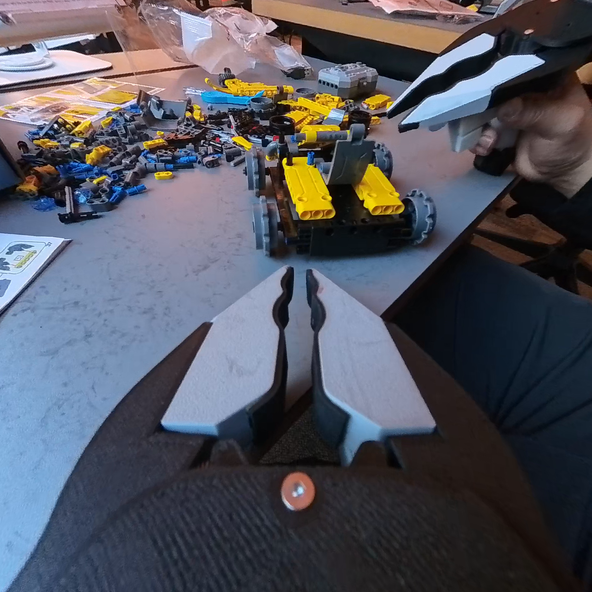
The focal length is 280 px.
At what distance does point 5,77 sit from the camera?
16.63 inches

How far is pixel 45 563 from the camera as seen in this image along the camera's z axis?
45 millimetres

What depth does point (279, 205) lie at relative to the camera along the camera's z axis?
19.9 centimetres

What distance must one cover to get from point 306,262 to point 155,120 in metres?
0.300

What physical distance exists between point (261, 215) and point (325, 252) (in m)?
0.050

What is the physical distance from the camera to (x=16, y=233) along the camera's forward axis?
205 mm

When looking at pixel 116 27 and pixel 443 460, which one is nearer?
pixel 443 460

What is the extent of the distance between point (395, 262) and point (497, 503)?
170 millimetres

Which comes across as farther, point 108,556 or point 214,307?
point 214,307

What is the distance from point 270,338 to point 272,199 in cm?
18.3

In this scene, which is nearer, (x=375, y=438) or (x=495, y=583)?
(x=495, y=583)

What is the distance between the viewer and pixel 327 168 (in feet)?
0.647

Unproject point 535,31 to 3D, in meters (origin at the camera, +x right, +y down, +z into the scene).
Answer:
(0.181, -0.200, 0.207)

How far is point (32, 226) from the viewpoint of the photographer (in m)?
0.211

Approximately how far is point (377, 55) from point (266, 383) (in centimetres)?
74.7

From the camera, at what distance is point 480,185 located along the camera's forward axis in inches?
11.28

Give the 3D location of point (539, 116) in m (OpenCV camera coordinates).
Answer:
(0.200, -0.149, 0.226)

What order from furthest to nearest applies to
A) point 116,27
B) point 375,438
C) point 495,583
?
point 116,27 > point 375,438 > point 495,583

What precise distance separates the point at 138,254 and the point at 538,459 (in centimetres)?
33.5

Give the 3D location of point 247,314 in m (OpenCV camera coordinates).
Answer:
(-0.017, 0.006, 0.099)

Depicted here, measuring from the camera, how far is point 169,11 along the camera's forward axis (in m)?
0.394

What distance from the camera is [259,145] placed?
0.324 m

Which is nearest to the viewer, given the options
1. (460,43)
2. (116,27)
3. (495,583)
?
(495,583)
